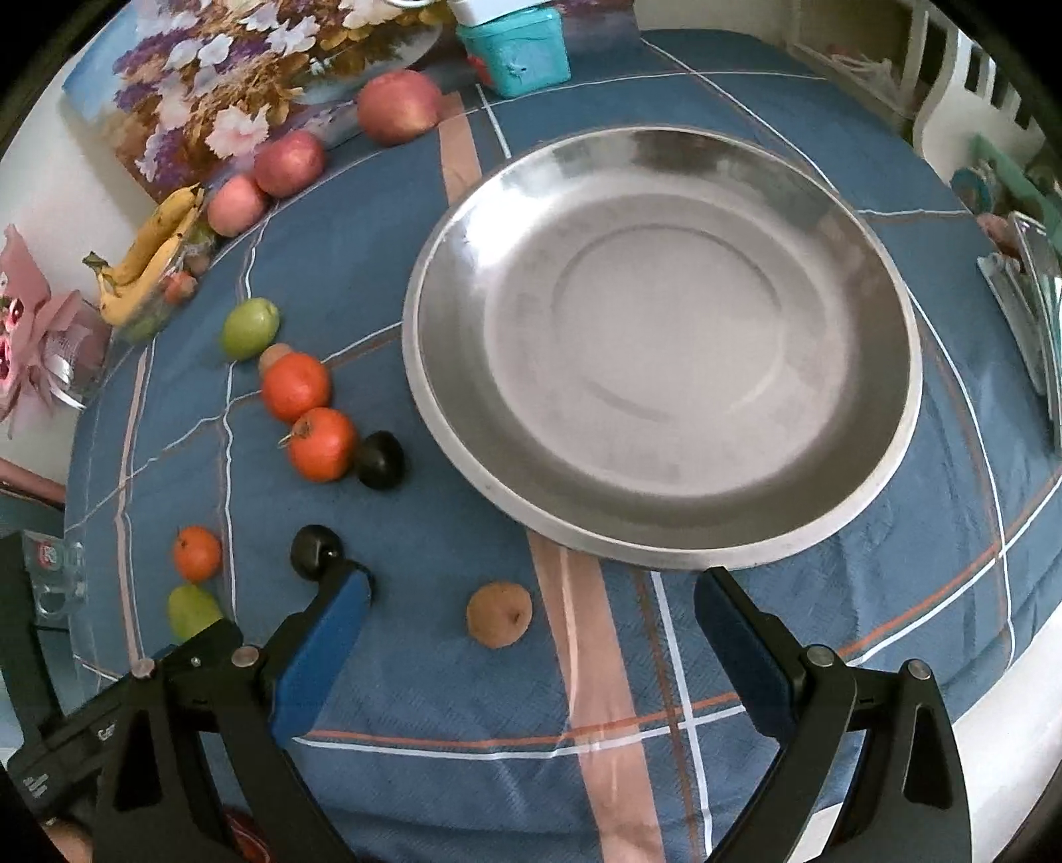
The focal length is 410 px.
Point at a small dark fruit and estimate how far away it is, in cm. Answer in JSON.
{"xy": [378, 457], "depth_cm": 16.5}
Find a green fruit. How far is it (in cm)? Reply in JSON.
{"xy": [249, 330], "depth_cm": 21.2}
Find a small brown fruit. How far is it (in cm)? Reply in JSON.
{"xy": [499, 609], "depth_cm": 13.9}
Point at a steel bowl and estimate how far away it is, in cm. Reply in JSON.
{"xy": [662, 346], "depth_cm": 16.8}
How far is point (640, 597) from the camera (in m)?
0.144
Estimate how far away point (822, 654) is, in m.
0.061
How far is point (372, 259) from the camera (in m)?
0.224
